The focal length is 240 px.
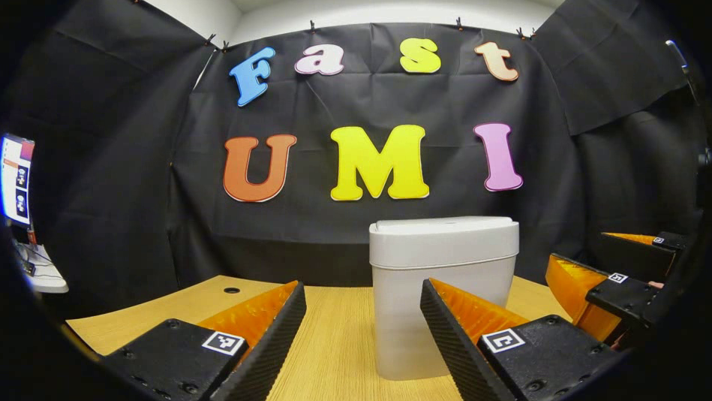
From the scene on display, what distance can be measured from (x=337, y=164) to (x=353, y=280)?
1.468ft

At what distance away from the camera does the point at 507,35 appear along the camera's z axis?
719mm

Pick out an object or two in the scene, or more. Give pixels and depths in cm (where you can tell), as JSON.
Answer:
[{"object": "monitor", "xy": [15, 179]}, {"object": "white desktop garbage bin", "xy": [404, 304], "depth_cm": 24.1}, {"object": "wooden desk", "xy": [331, 366]}]

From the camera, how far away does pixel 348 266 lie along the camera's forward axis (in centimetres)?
77.1

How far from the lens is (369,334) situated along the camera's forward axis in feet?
1.411

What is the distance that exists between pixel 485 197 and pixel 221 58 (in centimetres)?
137.8

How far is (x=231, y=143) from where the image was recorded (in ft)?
2.702

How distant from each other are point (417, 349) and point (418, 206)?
566 millimetres

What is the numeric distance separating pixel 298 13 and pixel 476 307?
5.141ft

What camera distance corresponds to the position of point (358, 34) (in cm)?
84.5

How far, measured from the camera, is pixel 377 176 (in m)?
0.785

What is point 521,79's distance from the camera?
2.298 feet

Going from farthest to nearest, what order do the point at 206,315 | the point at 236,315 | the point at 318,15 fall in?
1. the point at 318,15
2. the point at 206,315
3. the point at 236,315

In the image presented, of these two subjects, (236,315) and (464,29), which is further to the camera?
(464,29)

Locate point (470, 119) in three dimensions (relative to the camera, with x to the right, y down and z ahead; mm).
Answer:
(410, -324, 738)

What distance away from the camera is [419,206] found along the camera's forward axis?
75.6 cm

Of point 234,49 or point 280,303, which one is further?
point 234,49

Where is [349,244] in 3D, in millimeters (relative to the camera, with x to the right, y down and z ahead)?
(-20, 164, 773)
